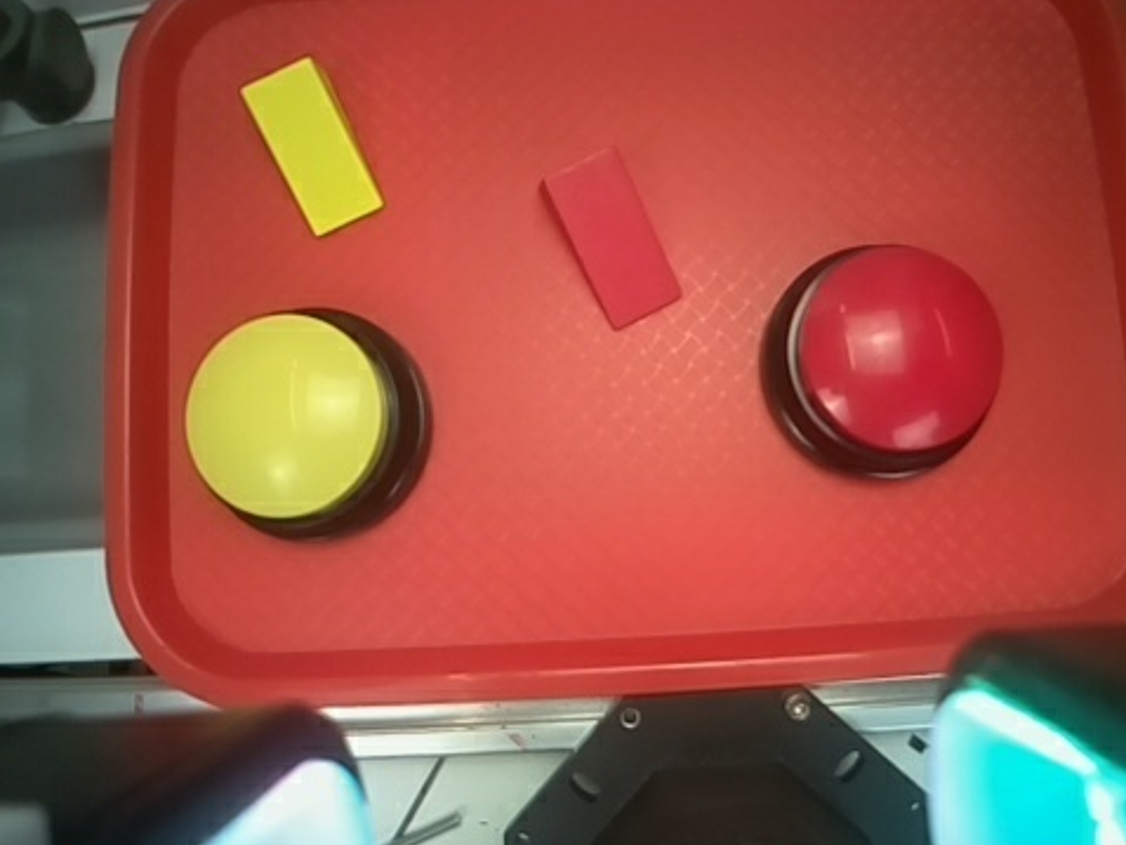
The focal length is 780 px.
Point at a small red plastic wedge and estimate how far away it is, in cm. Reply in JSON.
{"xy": [611, 241], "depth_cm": 29.3}
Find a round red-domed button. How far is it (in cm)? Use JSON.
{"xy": [891, 351], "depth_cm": 27.1}
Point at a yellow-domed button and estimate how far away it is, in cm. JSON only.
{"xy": [295, 415], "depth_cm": 26.4}
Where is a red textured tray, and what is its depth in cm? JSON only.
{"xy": [651, 580], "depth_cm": 29.7}
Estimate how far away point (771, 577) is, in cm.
29.8
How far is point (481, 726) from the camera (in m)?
0.293
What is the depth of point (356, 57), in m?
0.309
